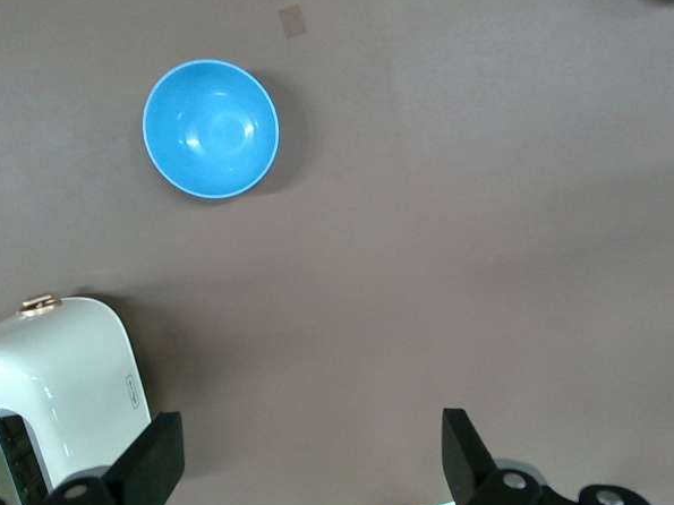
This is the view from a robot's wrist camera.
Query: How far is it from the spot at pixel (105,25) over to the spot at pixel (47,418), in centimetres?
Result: 39.0
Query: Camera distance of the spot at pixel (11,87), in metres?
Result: 0.471
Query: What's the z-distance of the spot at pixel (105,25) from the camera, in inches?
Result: 18.2
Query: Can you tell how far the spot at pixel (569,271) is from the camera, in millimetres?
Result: 539
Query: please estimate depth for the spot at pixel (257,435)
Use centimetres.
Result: 57.4
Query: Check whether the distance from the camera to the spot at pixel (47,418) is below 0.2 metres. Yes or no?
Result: No
